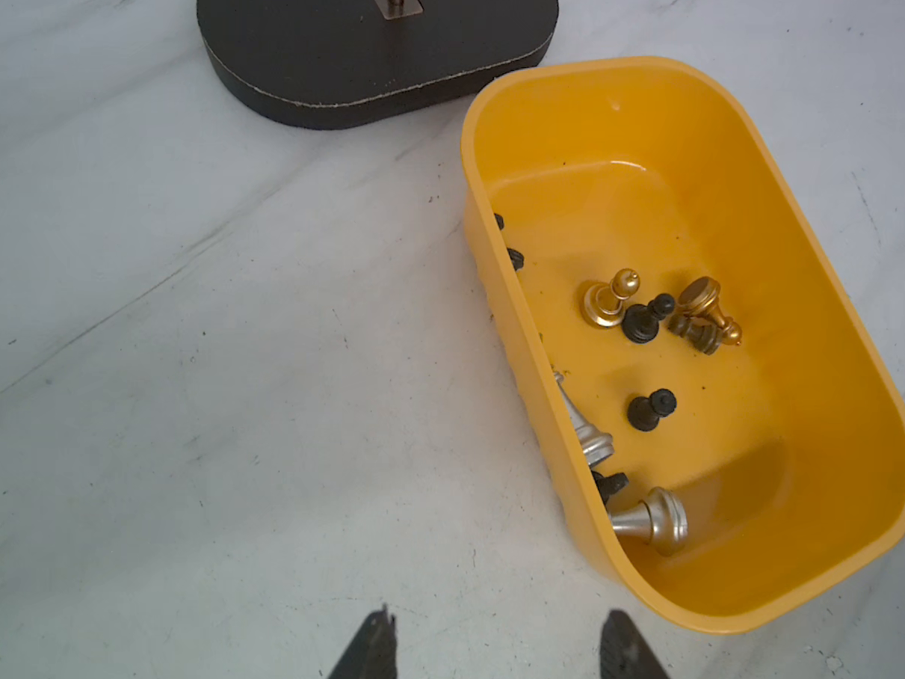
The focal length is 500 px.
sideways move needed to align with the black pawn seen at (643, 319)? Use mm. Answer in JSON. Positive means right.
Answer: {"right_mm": 87}
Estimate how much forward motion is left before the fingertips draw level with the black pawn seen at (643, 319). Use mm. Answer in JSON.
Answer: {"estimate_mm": 184}
